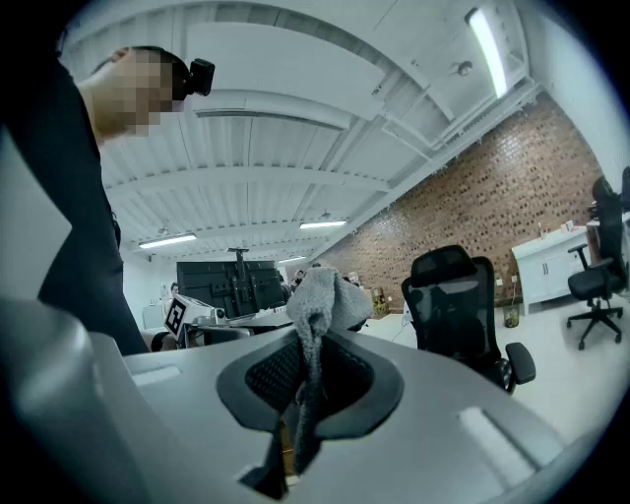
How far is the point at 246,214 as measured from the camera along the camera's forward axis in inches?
109.49

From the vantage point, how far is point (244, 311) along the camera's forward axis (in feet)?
4.46

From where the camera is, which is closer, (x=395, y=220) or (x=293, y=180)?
(x=293, y=180)

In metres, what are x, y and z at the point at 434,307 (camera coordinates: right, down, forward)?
(0.642, 0.301, 0.665)

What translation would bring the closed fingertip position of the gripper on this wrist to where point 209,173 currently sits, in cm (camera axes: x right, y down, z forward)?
(-138.8, -107.5, 143.5)

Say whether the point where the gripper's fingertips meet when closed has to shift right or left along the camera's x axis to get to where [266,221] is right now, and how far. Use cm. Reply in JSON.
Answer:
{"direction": "left", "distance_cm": 116.5}

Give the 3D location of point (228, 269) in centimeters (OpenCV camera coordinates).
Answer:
(-94.3, 17.6, 144.8)

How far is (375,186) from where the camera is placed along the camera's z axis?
278.9cm

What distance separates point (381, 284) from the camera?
139.44 inches

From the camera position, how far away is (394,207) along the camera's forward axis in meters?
3.02

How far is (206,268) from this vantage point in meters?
1.29

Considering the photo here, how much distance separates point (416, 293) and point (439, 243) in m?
2.22

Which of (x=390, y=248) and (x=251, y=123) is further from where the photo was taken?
(x=390, y=248)

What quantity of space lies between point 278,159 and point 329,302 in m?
2.21

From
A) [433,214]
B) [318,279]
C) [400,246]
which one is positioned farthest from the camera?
[400,246]

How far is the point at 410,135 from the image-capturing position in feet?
5.19

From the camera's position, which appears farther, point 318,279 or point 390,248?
point 390,248

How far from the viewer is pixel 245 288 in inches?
57.31

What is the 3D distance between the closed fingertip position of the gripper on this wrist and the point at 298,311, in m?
0.02

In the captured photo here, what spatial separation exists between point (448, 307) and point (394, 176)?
3094 millimetres

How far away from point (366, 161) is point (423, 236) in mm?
1743

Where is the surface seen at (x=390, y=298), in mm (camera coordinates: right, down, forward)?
(1780, 1122, 3337)

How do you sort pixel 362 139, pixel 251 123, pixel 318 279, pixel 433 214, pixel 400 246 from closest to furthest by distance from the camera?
pixel 318 279 → pixel 251 123 → pixel 362 139 → pixel 433 214 → pixel 400 246

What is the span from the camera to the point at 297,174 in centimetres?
204.8

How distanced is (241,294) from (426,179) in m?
3.46

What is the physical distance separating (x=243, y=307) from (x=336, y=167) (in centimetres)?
238.9

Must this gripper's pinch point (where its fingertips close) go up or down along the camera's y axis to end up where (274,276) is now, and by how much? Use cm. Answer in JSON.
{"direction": "down", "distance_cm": 24.9}
